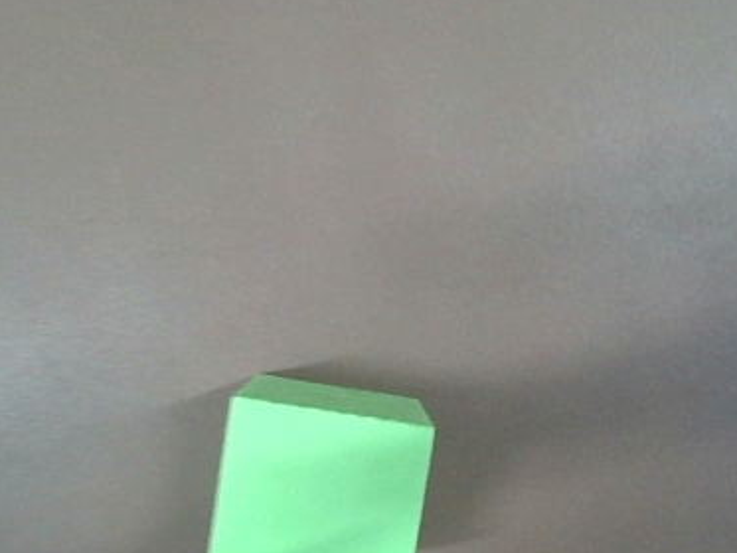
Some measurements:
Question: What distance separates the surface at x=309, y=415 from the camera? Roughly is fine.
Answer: The surface at x=309, y=415 sits about 0.23 m away.

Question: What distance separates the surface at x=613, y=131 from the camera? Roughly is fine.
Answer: The surface at x=613, y=131 sits about 0.29 m away.

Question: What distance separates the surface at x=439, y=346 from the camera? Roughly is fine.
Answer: The surface at x=439, y=346 sits about 0.29 m away.

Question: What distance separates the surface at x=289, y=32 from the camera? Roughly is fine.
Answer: The surface at x=289, y=32 sits about 0.29 m away.

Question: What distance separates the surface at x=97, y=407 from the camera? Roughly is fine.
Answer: The surface at x=97, y=407 sits about 0.28 m away.

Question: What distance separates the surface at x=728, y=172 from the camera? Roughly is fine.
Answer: The surface at x=728, y=172 sits about 0.29 m away.

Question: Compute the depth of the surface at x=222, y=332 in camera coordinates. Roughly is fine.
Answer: About 0.28 m from the camera.

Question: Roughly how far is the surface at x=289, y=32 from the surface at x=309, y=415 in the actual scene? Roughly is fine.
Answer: Straight line: 0.14 m.

